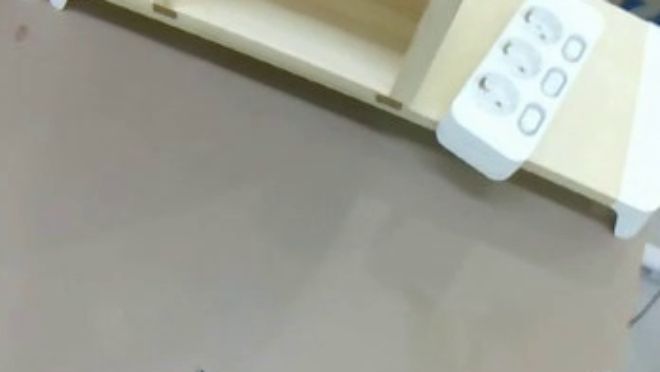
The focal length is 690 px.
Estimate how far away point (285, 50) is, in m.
0.509
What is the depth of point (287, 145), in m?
0.560
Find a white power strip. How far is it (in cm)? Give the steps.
Location: (495, 122)
Endpoints: (489, 50), (563, 99)
Size in pixels = √((563 - 489)² + (99 - 50)²) = 89 px
Physical size ≈ 6.9 cm
Depth = focal length · physical size / size in pixels = 690 · 6.9 / 89 = 53.5 cm
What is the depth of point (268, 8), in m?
0.518
